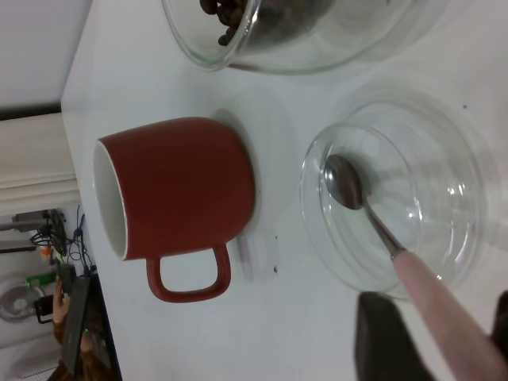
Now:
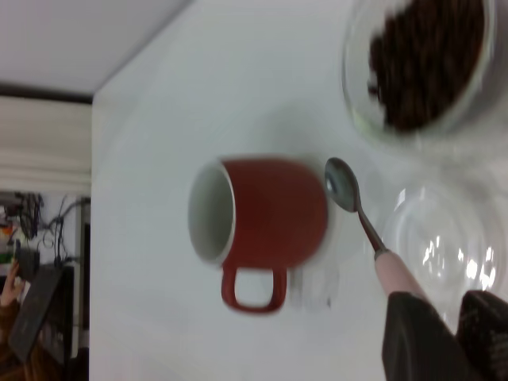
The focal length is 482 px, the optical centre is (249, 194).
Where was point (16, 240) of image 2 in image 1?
[55, 259]
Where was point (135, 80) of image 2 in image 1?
[81, 73]
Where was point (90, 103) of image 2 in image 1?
[59, 110]
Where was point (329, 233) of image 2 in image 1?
[258, 192]
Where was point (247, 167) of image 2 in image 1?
[136, 139]
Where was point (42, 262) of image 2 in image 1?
[77, 274]
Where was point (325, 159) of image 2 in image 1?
[235, 108]
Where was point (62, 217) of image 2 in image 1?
[80, 228]
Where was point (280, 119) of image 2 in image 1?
[191, 75]
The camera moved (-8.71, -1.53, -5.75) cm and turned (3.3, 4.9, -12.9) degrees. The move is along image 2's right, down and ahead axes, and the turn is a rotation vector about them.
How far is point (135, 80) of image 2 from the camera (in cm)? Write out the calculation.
Same point in image 1: (81, 73)
Lens distortion: small
Corrected for the turn = (81, 73) rotated by (-3.3, -4.9, 12.9) degrees = (66, 59)
Parallax in x = 66 - 135 = -69 px
Pixels from centre = 66 - 249 = -183 px
Depth = (focal length * move right - pixels from centre * move ahead) / parallax = (482 * (-8.71) - (-183) * (-5.75)) / (-69) = (-4198.22 - 1052.25) / (-69) = -5250.47 / (-69) = 76.1 cm
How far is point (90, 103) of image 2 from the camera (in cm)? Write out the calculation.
Same point in image 1: (59, 110)
Lens distortion: small
Corrected for the turn = (59, 110) rotated by (-3.3, -4.9, 12.9) degrees = (34, 90)
Parallax in x = 34 - 90 = -56 px
Pixels from centre = 34 - 249 = -215 px
Depth = (focal length * move right - pixels from centre * move ahead) / parallax = (482 * (-8.71) - (-215) * (-5.75)) / (-56) = (-4198.22 - 1236.25) / (-56) = -5434.47 / (-56) = 97.0 cm
